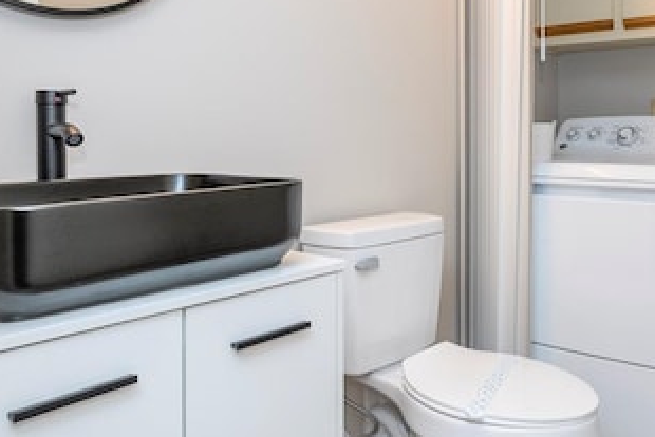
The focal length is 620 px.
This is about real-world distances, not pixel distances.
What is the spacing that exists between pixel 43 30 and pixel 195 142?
0.38 metres

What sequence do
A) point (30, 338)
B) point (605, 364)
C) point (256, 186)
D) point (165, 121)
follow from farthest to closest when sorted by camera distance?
point (605, 364) → point (165, 121) → point (256, 186) → point (30, 338)

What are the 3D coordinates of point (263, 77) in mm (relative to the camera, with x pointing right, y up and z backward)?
(-156, 364, -1581)

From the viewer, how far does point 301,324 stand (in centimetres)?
122

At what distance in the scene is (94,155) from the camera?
1337 millimetres

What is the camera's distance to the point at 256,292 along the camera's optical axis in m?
1.15

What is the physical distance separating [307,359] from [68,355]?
441 mm

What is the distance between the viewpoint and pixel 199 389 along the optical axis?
3.60 ft

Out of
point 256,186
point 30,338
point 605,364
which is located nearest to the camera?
point 30,338

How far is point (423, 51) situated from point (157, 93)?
94 centimetres

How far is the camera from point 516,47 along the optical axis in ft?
6.20

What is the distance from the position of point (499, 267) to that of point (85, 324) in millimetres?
1397

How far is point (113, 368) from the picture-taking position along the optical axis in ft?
3.27

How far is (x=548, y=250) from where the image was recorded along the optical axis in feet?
6.61

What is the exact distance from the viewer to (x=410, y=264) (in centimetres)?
170

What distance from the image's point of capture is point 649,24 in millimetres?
2069

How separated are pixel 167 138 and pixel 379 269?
61cm

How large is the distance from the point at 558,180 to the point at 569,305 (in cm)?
41

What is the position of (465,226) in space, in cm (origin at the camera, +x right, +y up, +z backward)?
(49, -3, -213)

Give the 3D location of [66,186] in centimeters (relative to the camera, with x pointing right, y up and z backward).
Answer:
(-48, 7, -126)

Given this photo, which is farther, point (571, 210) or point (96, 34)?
point (571, 210)

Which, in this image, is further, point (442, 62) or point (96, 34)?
point (442, 62)

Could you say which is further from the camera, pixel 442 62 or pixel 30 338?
pixel 442 62
